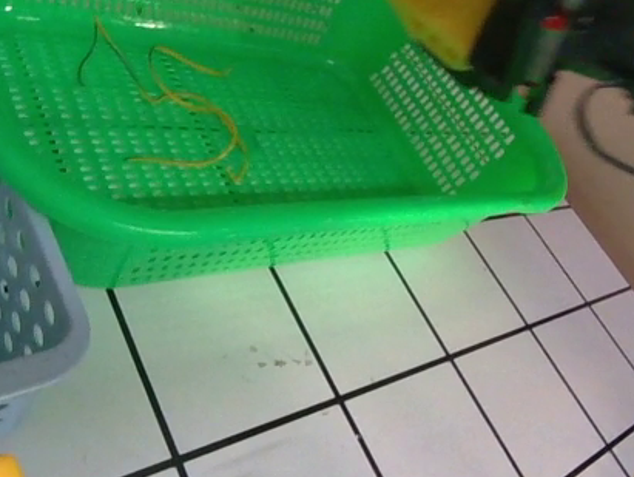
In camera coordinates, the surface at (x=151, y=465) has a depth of 26.0 cm.
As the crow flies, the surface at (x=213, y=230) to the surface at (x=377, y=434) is 16.6 cm.
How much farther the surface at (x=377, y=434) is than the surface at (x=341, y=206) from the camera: 5.6 cm.
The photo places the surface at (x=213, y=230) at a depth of 22.8 cm.
